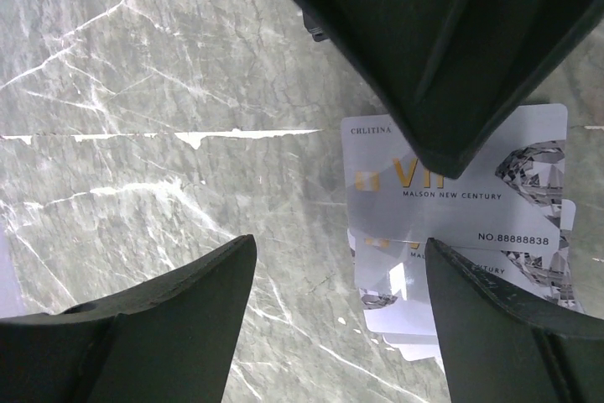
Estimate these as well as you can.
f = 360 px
Operator: which way to nudge the arm for the card at (x=490, y=210), left or right
Robot: right
Operator: By how much should the gripper move forward to bring its tips level with the card at (x=490, y=210) in mm? A rough figure will do.
Robot: ~6 millimetres
